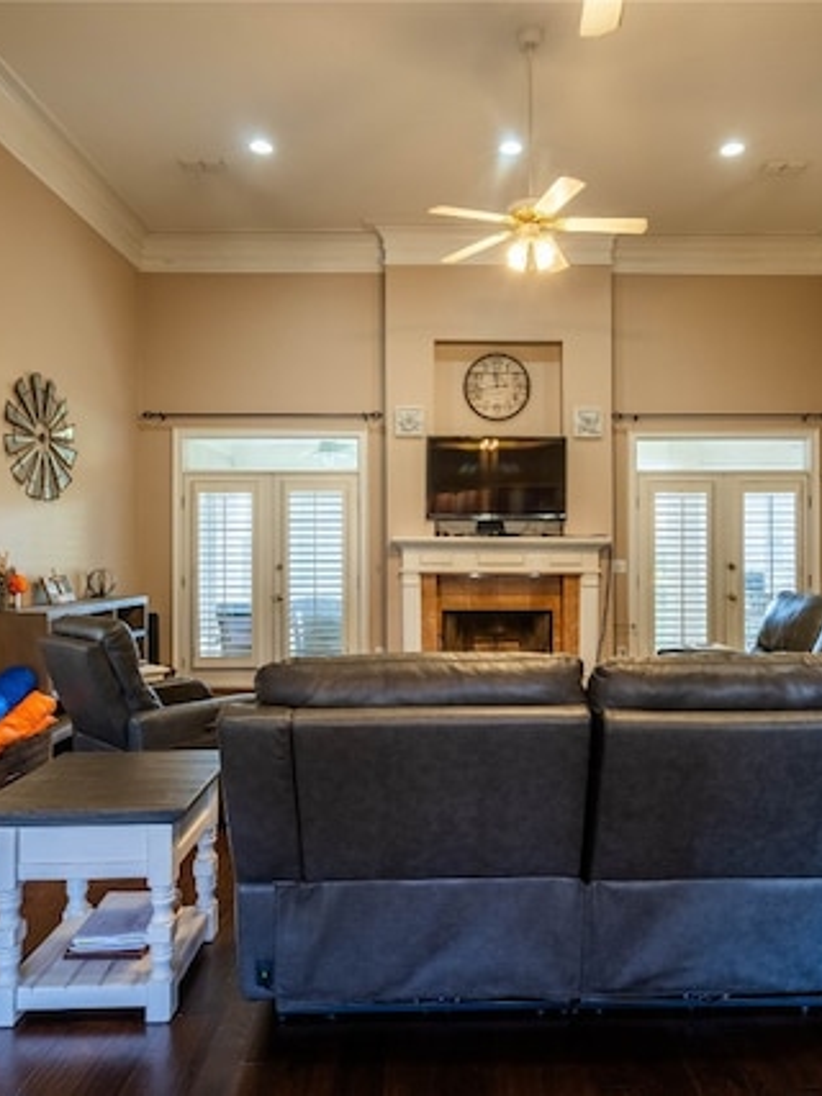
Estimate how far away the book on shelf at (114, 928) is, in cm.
218.9
